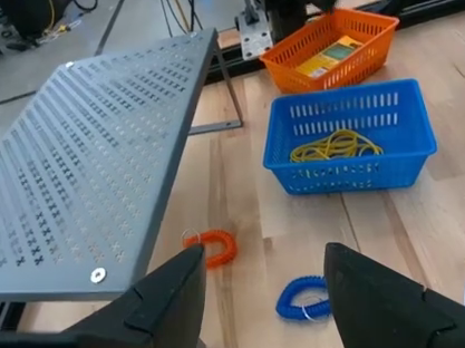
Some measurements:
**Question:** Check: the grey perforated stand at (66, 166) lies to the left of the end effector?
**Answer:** yes

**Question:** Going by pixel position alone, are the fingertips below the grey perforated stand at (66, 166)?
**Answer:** yes

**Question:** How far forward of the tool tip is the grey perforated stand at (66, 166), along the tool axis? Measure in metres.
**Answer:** 0.196 m

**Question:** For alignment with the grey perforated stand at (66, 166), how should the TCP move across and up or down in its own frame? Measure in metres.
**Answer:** left 0.153 m; down 0.027 m

